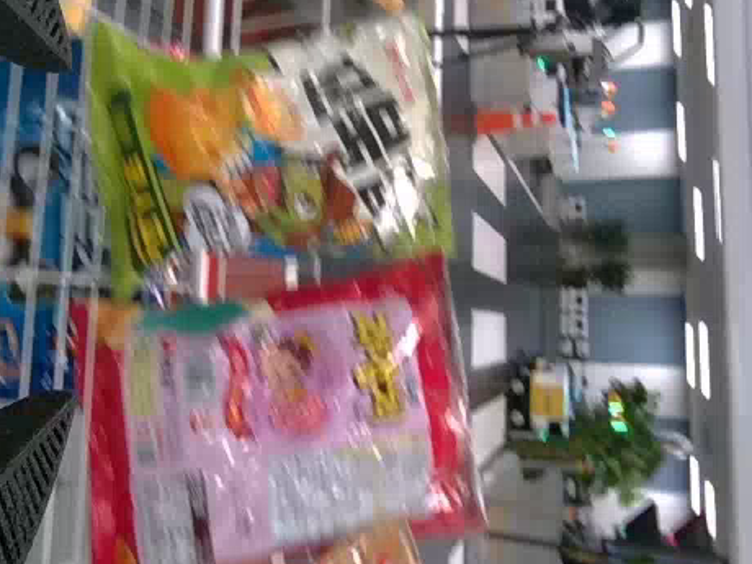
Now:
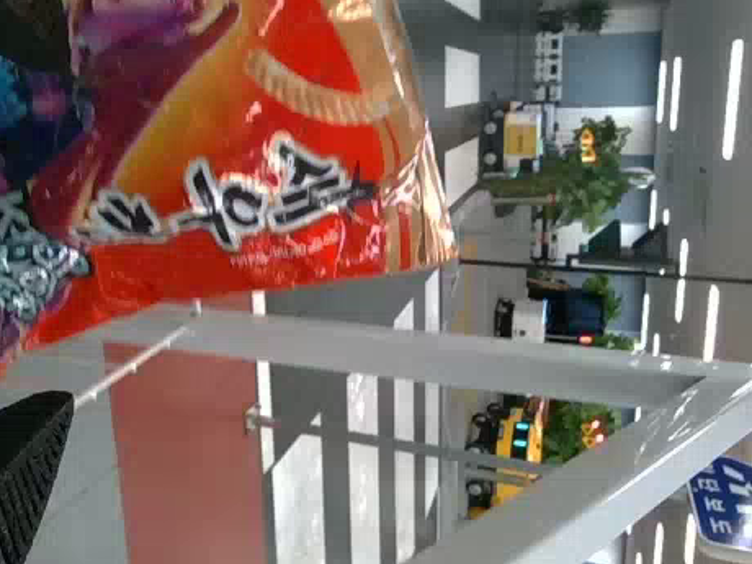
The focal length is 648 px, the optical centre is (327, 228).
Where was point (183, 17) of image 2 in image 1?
out of view
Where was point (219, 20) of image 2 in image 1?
out of view
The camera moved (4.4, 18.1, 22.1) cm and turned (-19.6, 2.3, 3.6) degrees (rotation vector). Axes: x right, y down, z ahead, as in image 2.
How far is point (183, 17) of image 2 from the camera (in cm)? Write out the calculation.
Same point in image 1: out of view, so can't triangulate
Depth by eye ≈ 18.9 cm
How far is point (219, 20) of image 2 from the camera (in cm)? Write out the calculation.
Same point in image 1: out of view, so can't triangulate
Depth by eye ≈ 19.0 cm
